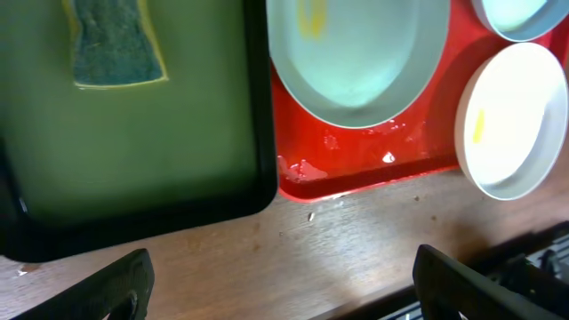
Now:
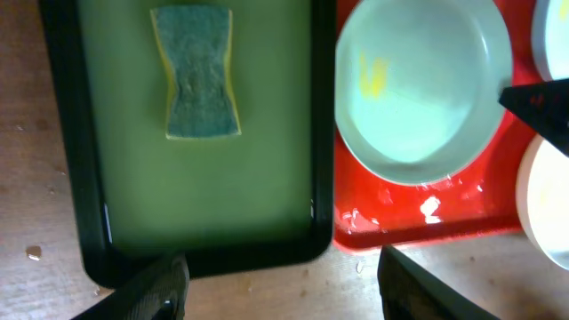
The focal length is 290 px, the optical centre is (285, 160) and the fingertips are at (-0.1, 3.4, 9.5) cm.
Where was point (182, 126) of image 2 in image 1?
[92, 71]
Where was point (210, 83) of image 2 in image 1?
[119, 17]
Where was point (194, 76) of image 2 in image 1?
[97, 8]
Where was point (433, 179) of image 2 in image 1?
[378, 121]
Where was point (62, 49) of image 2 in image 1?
out of view
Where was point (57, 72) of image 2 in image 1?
out of view
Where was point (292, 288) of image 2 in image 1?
[245, 243]
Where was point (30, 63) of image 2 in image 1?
out of view
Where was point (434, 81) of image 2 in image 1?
[374, 18]
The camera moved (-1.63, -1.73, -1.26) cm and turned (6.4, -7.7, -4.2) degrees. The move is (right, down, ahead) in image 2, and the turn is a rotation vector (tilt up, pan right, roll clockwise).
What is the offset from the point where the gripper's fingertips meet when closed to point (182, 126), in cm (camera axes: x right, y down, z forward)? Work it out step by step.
In image 1: (92, 71)
Lens distortion: small
Without the rotation = (92, 71) rotated by (-6.4, 7.7, 4.2) degrees = (153, 99)
Shift in x = 153 − 182 = -29 px
Pixels from centre = 153 − 285 = -132 px
Depth = (focal length × move right − pixels from centre × move ahead) ÷ shift = (290 × (-1.63) − (-132) × (-1.26)) ÷ (-29) = (-472.7 − 166.32) ÷ (-29) = -639.02 ÷ (-29) = 22.0 cm
Right of the camera = (x − centre x) × depth ÷ focal length = (182 − 285) × 22.0 ÷ 290 = -7.8 cm
Down from the camera = (y − centre y) × depth ÷ focal length = (126 − 160) × 22.0 ÷ 290 = -2.6 cm
From the fingertips = (right, down, depth) − fingertips = (-7.8, -2.6, 22.0) − (-0.1, 3.4, 9.5) = (-7.7, -6.0, 12.5) cm
Would the fingertips close on that exact spot? no
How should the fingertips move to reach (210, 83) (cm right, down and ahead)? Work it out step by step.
In image 1: (119, 17)
Lens distortion: small
Without the rotation = (119, 17) rotated by (-6.4, 7.7, 4.2) degrees = (182, 53)
Shift in y = 53 − 83 = -30 px
Pixels from centre = 53 − 160 = -107 px
Depth = (focal length × move down − pixels from centre × move ahead) ÷ shift = (290 × (-1.73) − (-107) × (-1.26)) ÷ (-30) = (-501.7 − 134.82) ÷ (-30) = -636.52 ÷ (-30) = 21.2 cm
Right of the camera = (x − centre x) × depth ÷ focal length = (210 − 285) × 21.2 ÷ 290 = -5.5 cm
Down from the camera = (y − centre y) × depth ÷ focal length = (83 − 160) × 21.2 ÷ 290 = -5.6 cm
From the fingertips = (right, down, depth) − fingertips = (-5.5, -5.6, 21.2) − (-0.1, 3.4, 9.5) = (-5.4, -9.0, 11.7) cm
Would the fingertips close on that exact spot? no
